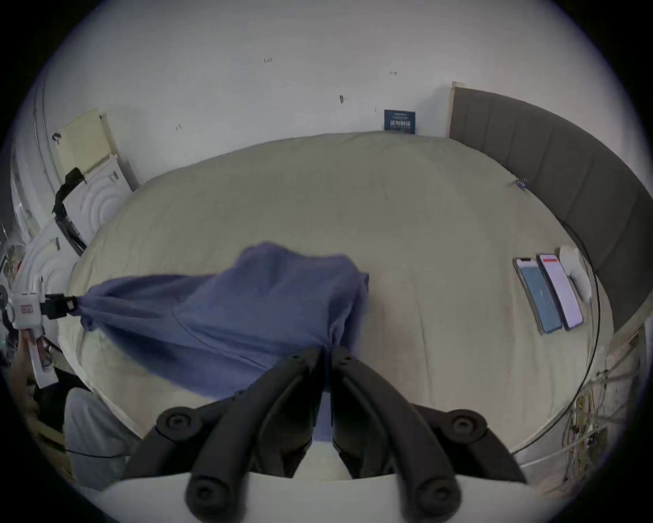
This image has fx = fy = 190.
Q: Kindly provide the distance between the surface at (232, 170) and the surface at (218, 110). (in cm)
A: 57.6
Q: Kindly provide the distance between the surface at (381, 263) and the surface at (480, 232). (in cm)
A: 20.6
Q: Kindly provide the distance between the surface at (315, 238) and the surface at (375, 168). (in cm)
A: 29.6
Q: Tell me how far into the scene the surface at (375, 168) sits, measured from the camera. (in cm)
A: 45.5
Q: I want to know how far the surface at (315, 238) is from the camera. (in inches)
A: 11.8
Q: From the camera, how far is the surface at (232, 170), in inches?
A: 22.8
